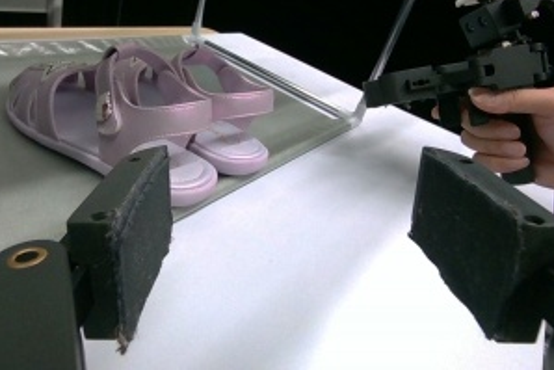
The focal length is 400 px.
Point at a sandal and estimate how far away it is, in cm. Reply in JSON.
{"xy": [103, 110], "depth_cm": 22.3}
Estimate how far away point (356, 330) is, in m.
0.207
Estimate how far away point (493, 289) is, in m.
0.073
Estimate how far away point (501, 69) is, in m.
0.288
